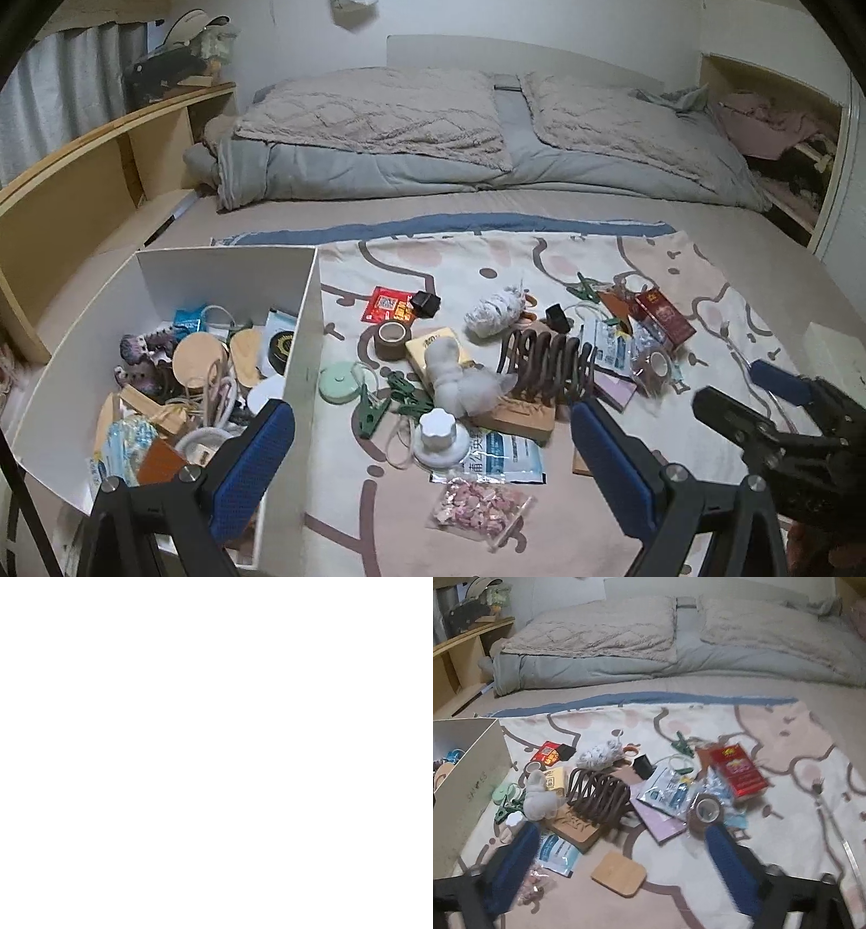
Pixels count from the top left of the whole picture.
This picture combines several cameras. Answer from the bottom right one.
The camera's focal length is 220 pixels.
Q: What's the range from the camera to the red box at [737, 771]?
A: The depth is 291 mm.
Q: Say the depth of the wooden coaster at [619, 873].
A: Maybe 221 mm.
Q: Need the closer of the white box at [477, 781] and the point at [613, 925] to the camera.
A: It's the point at [613, 925].
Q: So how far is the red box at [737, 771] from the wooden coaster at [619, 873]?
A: Looks like 199 mm.
